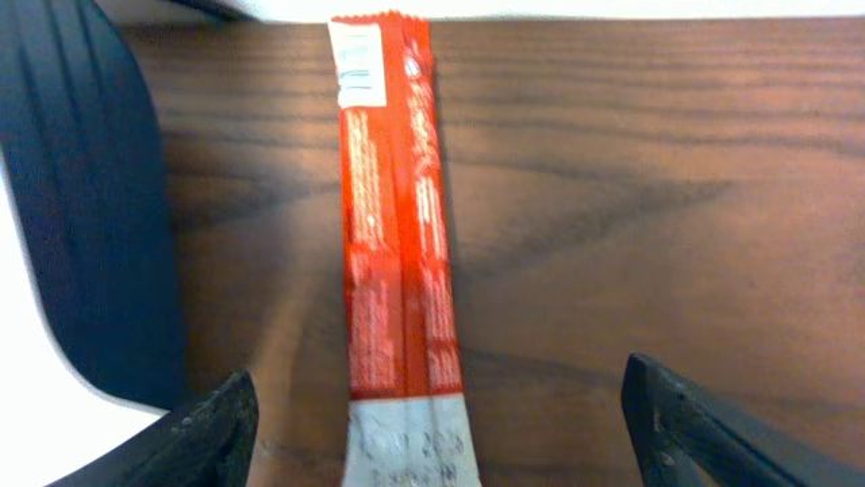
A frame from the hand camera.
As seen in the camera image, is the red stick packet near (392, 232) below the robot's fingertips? No.
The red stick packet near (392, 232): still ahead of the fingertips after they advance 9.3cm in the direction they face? no
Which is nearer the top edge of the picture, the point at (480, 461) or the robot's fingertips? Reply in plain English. The robot's fingertips are nearer the top of the picture than the point at (480, 461).
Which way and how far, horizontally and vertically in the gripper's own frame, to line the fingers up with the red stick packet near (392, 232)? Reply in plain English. The alignment correction needed for the red stick packet near (392, 232) in the gripper frame is 1.0cm left and 2.3cm up.
